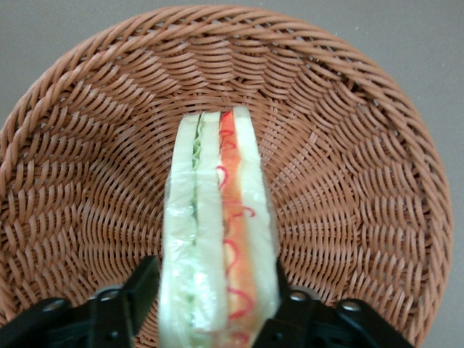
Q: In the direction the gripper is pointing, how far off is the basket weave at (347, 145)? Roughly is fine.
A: Around 5 cm to go.
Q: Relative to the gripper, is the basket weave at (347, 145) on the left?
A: Nope.
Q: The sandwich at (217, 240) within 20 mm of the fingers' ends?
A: Nope.
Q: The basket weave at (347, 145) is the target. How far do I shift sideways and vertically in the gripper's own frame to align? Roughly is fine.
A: Move the gripper 9 cm right and 7 cm up.
